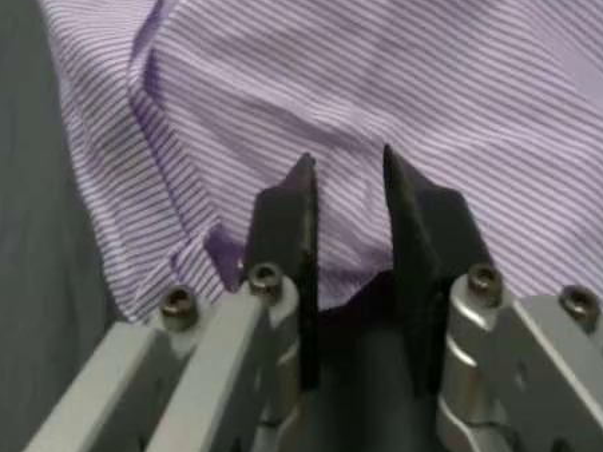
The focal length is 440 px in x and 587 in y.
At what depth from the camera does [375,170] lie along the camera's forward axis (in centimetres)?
15.0

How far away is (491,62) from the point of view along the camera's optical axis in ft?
0.464

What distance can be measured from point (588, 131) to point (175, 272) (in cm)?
14.0

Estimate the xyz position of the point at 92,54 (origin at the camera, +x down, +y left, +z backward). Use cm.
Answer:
(-4.4, 7.2, -14.9)

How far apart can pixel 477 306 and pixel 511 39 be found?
86 mm

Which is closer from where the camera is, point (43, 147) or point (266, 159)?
point (266, 159)

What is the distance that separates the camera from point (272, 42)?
146 millimetres

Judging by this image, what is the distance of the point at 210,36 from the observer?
0.490 ft

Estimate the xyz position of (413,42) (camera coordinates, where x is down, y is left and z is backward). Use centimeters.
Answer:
(-4.6, -3.8, -14.3)

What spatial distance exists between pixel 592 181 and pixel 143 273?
0.489 feet

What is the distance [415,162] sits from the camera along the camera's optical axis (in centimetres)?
14.8

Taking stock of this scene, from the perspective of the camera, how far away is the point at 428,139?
148mm

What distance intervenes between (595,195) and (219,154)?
0.400 feet

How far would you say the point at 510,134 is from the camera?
0.139 meters

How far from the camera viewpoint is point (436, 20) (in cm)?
14.2

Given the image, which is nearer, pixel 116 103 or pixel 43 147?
pixel 116 103
